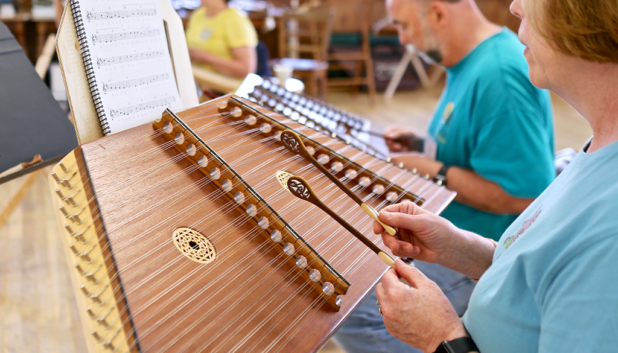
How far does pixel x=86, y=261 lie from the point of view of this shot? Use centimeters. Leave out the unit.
87.2

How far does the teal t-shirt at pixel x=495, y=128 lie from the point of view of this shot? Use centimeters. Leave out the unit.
151.0

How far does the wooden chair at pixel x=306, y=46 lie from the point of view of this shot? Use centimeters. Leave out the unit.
486.1

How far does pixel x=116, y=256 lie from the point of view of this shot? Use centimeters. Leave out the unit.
86.9

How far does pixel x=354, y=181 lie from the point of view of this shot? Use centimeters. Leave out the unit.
122.7

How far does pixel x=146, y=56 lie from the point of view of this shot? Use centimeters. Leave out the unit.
112.3

